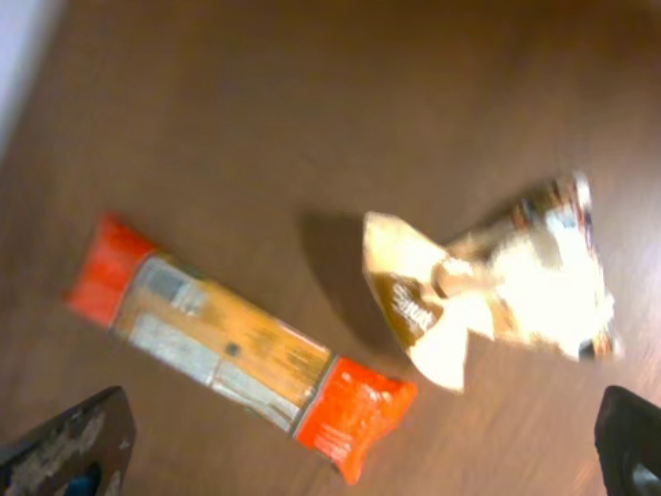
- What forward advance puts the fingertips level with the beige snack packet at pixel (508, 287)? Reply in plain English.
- For the fingertips to be even with the beige snack packet at pixel (508, 287), the arm must advance 0.22 m.
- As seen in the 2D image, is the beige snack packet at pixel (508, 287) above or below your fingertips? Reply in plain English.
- The beige snack packet at pixel (508, 287) appears above the fingertips in the 2D image.
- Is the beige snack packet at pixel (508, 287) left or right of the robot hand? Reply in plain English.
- Relative to the end effector, the beige snack packet at pixel (508, 287) falls on the right.
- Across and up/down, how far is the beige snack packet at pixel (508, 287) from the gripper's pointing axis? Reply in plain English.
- To line the gripper up with the beige snack packet at pixel (508, 287) in its own frame, it should move 0.10 m to the right and 0.09 m down.
